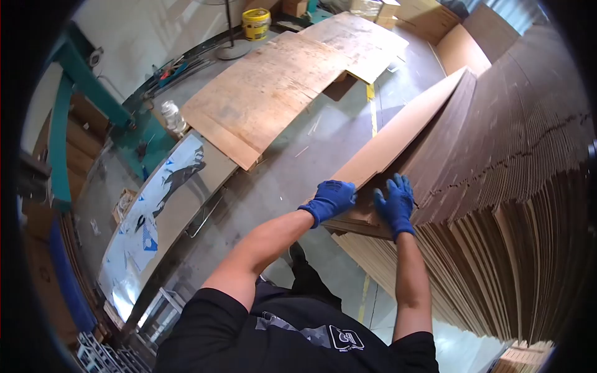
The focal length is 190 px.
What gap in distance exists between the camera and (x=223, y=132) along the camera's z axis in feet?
3.723

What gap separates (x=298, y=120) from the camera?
1.492 meters

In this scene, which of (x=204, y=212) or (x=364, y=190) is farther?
(x=204, y=212)

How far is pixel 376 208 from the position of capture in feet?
1.579

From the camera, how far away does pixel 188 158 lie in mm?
1095

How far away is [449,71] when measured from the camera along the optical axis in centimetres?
218.2

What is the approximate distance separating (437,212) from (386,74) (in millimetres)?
1884

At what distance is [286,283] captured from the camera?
101.3 centimetres

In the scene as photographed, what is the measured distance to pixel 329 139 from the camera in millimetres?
1480

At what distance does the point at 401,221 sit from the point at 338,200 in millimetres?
165

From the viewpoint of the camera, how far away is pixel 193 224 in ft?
3.764

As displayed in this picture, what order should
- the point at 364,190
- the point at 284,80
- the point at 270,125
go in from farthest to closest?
the point at 284,80 → the point at 270,125 → the point at 364,190

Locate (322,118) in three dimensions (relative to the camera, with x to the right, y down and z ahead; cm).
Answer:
(11.4, -57.9, 152.4)

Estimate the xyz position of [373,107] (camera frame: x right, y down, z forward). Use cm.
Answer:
(61.1, -75.3, 162.5)

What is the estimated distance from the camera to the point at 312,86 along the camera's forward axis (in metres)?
1.306

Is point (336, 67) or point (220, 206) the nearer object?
point (220, 206)

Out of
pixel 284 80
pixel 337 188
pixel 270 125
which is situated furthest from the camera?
pixel 284 80

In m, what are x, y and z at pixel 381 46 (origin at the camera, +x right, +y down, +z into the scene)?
(0.793, -1.546, 1.552)

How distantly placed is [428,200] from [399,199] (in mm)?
129

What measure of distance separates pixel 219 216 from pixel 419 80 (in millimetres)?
2825

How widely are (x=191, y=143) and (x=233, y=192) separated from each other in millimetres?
464

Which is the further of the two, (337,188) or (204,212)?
(204,212)

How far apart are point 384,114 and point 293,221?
1.671 meters
